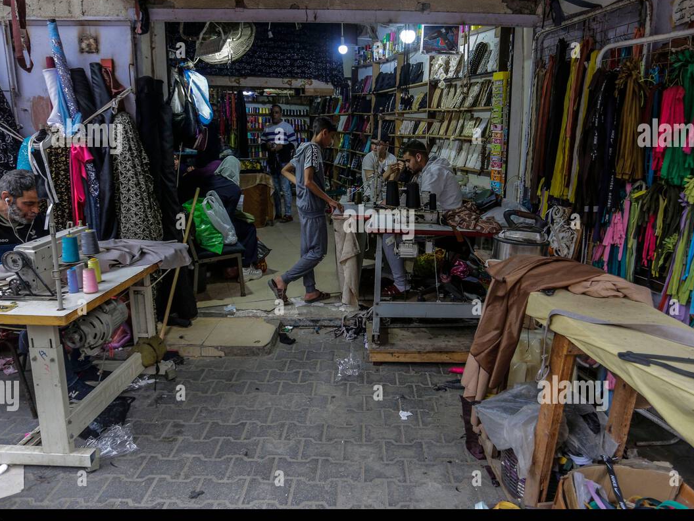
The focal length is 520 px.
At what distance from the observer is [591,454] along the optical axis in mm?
2529

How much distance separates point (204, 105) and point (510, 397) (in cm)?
431

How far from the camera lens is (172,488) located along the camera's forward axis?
2960mm

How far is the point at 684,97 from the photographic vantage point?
125 inches

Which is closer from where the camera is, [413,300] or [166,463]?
[166,463]

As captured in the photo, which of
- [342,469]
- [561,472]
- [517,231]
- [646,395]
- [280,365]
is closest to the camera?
[646,395]

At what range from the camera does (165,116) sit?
15.8 ft

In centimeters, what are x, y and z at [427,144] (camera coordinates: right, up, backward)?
(131, 188, -828)

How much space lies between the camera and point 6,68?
15.5ft

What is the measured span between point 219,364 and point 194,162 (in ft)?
9.26

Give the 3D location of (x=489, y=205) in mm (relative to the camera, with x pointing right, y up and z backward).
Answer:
(1631, 631, -5803)

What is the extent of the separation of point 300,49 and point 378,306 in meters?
6.37

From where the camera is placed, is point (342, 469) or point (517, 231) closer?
point (342, 469)

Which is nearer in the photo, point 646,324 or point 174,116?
point 646,324

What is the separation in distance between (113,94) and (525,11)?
3875 mm

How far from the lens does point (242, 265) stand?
628 centimetres

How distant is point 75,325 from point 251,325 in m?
2.00

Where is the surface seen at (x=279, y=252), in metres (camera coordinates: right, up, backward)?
(-1.00, 0.12, -7.89)

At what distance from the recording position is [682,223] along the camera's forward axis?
3.23 metres

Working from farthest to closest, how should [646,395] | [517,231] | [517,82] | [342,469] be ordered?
[517,82] > [517,231] > [342,469] > [646,395]

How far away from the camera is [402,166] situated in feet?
19.7

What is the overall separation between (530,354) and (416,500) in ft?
4.03
